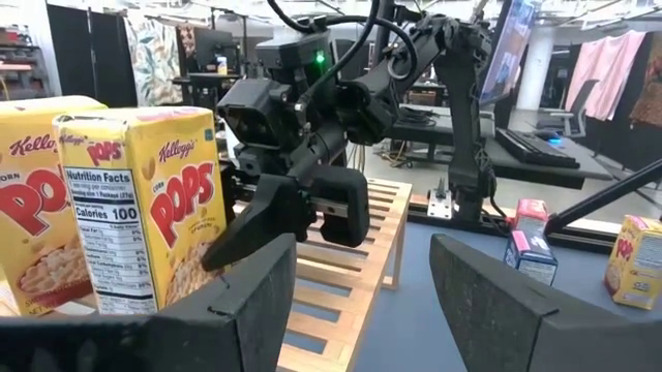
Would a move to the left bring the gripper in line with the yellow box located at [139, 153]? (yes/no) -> Yes
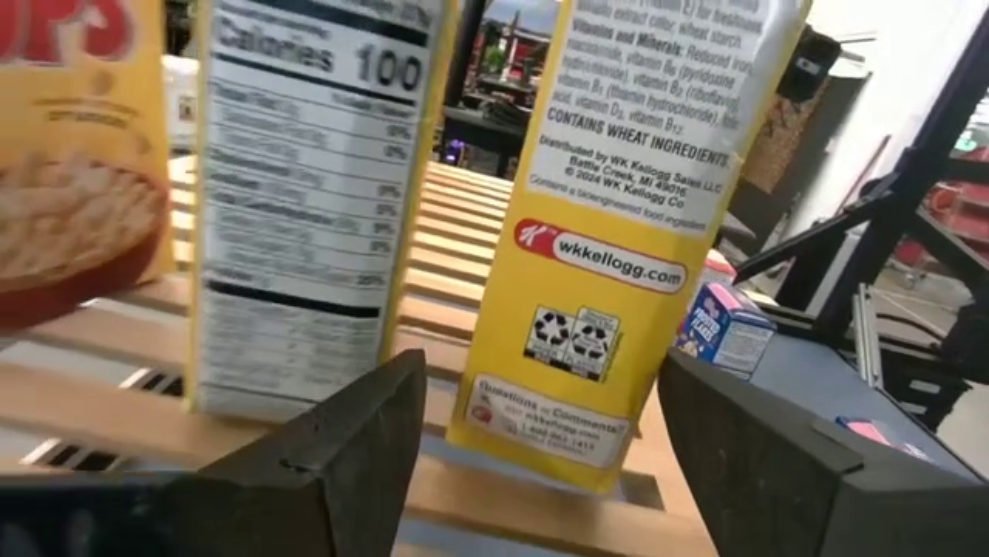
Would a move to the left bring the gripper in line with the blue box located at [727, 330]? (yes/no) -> No
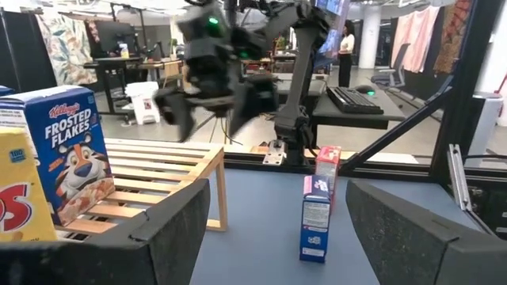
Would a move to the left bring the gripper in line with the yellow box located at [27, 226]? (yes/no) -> Yes
